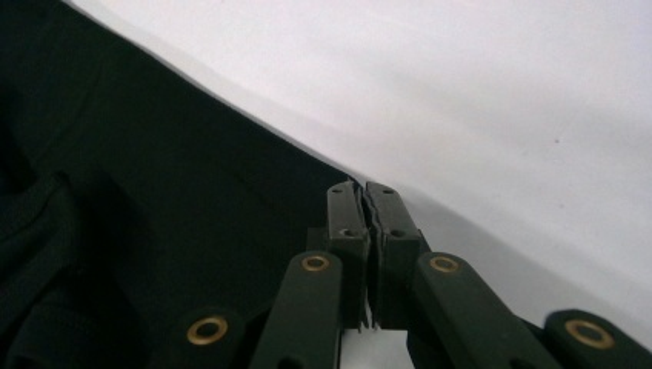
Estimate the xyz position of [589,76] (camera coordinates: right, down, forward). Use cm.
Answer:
(9.8, -4.0, 12.3)

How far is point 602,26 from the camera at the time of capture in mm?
129

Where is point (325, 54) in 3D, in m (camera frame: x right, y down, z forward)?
(0.000, -0.063, 0.161)

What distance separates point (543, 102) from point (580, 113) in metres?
0.012

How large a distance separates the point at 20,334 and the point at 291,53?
0.511ft

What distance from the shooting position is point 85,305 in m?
0.123

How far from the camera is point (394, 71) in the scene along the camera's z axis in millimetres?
147

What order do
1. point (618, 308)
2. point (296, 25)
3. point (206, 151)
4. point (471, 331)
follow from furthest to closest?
point (296, 25) → point (206, 151) → point (618, 308) → point (471, 331)

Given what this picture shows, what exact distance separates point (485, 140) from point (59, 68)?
0.812ft

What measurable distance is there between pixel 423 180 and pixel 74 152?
178mm

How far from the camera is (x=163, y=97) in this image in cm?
17.0

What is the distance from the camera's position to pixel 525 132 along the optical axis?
0.122m

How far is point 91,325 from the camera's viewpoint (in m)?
0.117

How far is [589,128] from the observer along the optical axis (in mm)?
116

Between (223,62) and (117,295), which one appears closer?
(117,295)

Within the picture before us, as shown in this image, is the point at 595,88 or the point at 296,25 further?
the point at 296,25

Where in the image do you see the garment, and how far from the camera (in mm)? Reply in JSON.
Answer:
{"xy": [154, 168], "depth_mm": 155}

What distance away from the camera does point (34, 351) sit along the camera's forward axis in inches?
3.99
